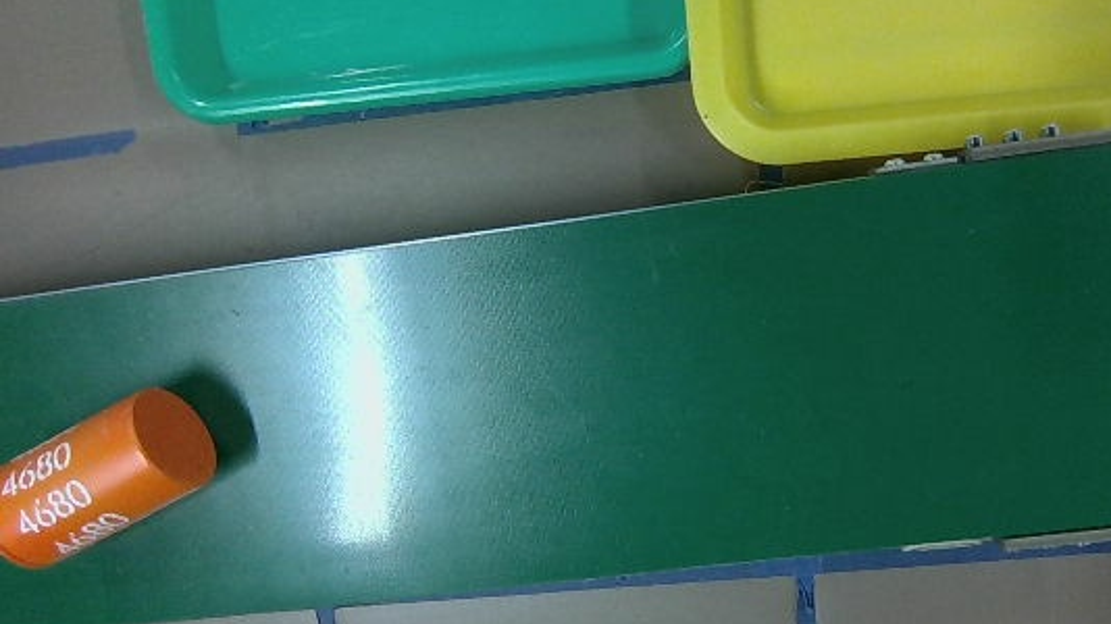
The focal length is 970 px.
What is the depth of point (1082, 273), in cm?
37.5
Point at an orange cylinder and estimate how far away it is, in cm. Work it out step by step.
Pixel: (140, 454)
Edges: (70, 428), (123, 527)
Apparent size = √((123 − 70)² + (527 − 428)²) = 112 px
True size ≈ 4.7 cm
Distance from the camera = focal length × true size ÷ apparent size = 970 × 4.7 ÷ 112 = 40.7 cm
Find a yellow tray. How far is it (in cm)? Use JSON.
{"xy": [876, 13], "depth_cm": 43.0}
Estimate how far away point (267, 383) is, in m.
0.411
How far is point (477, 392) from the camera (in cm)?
40.3
